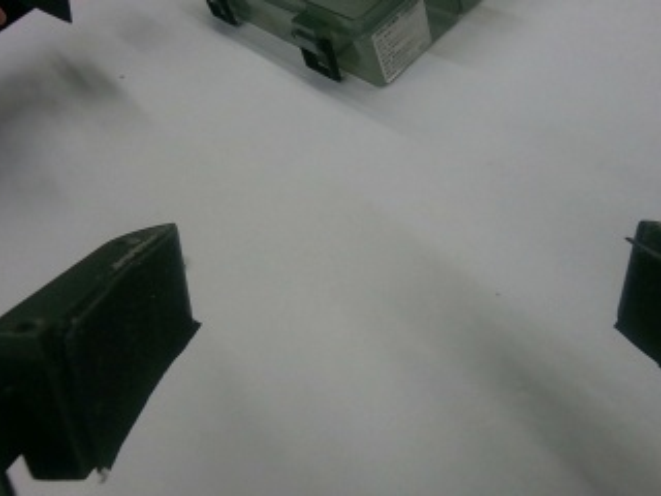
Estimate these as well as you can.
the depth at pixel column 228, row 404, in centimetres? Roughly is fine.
17
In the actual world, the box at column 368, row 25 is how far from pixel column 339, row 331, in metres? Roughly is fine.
0.14
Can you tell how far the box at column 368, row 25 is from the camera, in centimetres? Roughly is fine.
20
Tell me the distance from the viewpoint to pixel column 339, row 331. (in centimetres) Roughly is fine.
17
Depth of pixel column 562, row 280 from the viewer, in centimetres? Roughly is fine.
15
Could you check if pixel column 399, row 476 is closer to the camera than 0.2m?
yes
